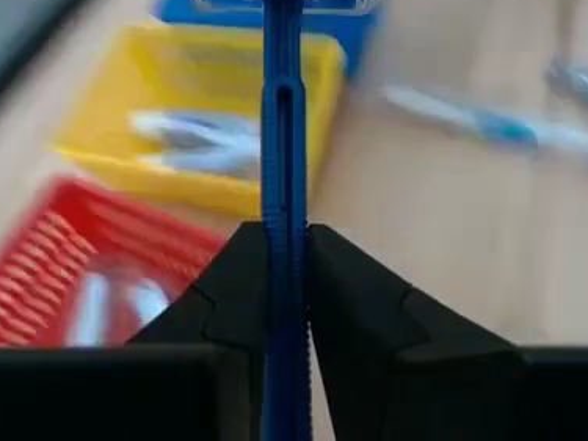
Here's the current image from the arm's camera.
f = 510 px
fingertips to the razor at (283,112) (mm): 30
